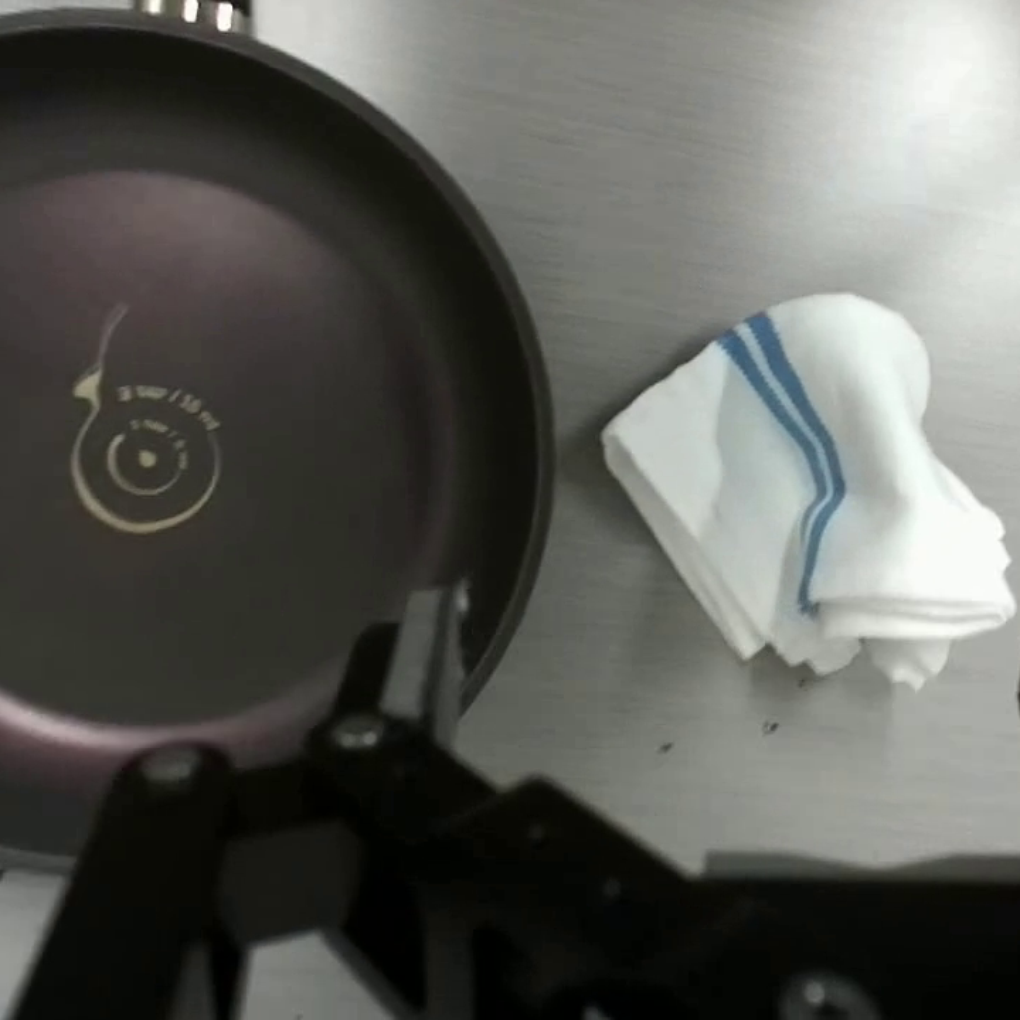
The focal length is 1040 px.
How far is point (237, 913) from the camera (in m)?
0.106
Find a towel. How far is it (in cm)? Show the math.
Position in the image: (828, 536)
Edges: (693, 594), (927, 441)
Apparent size = √((927 - 693)² + (594 - 441)²) = 280 px
Physical size ≈ 11.3 cm
Depth = focal length · physical size / apparent size = 1040 · 11.3 / 280 = 42.0 cm
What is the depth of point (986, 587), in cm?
39.1
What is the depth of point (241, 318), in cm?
42.5
